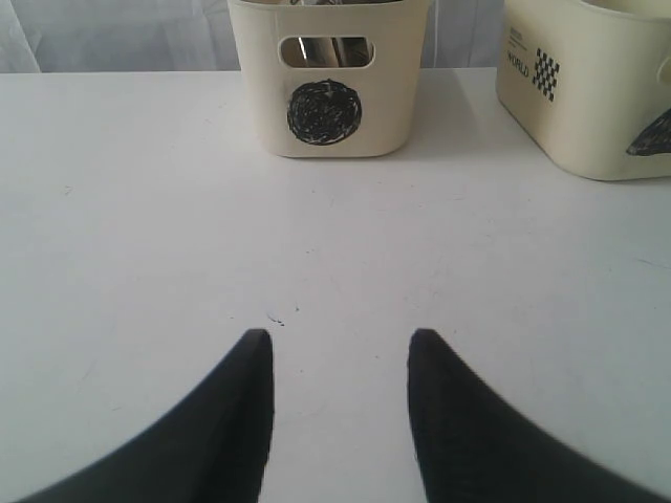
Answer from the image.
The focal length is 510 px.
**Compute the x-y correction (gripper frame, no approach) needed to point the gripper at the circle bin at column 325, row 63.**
0.4 in left, 1.9 in up

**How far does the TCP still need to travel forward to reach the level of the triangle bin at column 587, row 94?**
Roughly 12.8 in

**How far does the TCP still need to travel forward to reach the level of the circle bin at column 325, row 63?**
Roughly 14.3 in

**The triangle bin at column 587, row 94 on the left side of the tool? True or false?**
False

